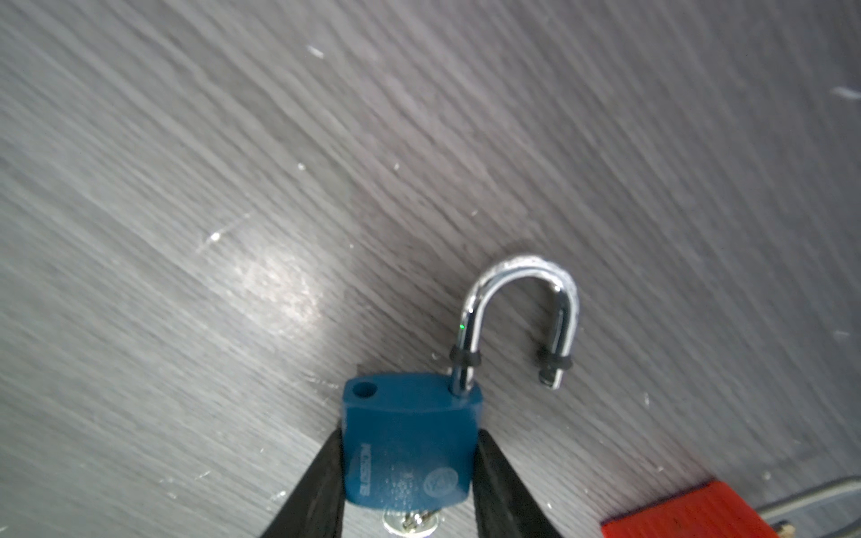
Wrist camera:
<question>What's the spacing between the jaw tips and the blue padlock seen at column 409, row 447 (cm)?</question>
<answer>~1.8 centimetres</answer>
